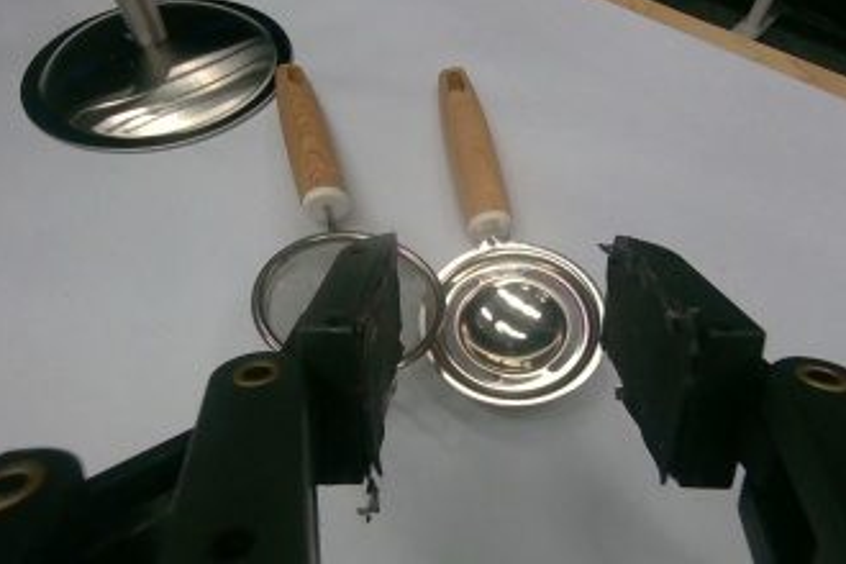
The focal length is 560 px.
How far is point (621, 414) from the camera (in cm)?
20.9
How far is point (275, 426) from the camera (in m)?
0.060
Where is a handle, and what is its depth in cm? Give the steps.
Location: (470, 142)
Opposite edges: (452, 159), (494, 148)
Apparent span = sqrt((494 - 452)^2 + (159 - 148)^2) = 43 px
Physical span: about 2.1 cm
Depth = focal length * physical span / apparent span = 560 * 2.1 / 43 = 27.3 cm
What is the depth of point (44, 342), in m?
0.218
